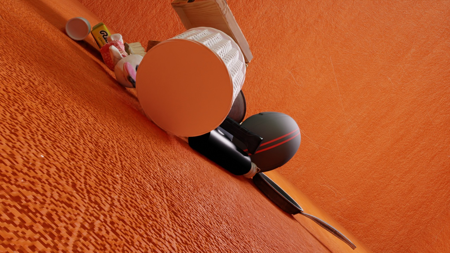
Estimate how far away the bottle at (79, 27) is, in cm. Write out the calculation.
Edge pixels: (65, 28), (91, 28)
True size across the view: about 6.9 cm
Apparent size = 91 - 65 = 26 px
Focal length: about 320 px
Depth = focal length * true size / apparent size = 320 * 6.9 / 26 = 84.9 cm
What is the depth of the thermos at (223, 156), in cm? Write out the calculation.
Edge pixels: (188, 137), (250, 177)
True size across the view: about 17.5 cm
Apparent size = sqrt((250 - 188)^2 + (177 - 137)^2) = 74 px
Depth = focal length * true size / apparent size = 320 * 17.5 / 74 = 75.7 cm
